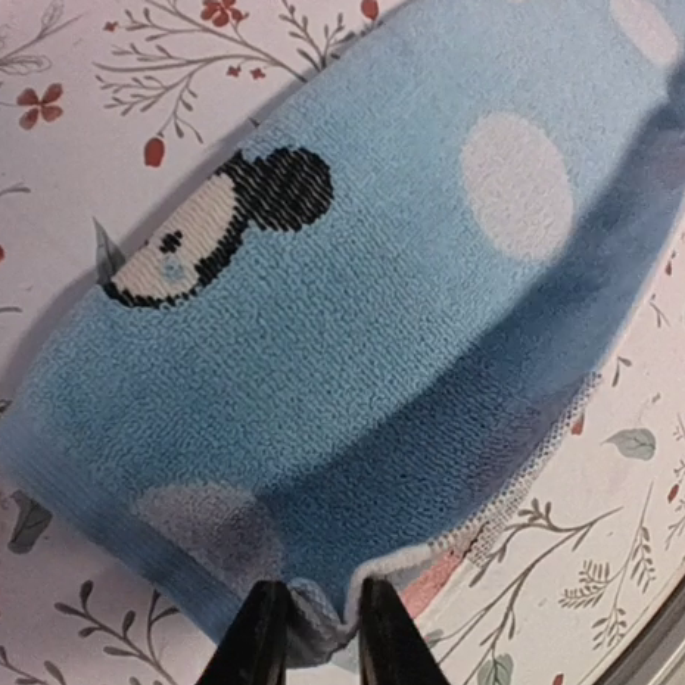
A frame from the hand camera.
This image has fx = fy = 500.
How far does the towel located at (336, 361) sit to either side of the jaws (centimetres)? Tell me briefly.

Looks like 0.3 centimeters to the right.

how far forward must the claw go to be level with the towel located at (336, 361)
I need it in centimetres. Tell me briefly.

Roughly 4.4 centimeters.

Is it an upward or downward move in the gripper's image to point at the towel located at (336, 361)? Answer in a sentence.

The answer is up.

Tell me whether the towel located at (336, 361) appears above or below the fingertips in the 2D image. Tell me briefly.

In the 2D image, the towel located at (336, 361) is above the fingertips.

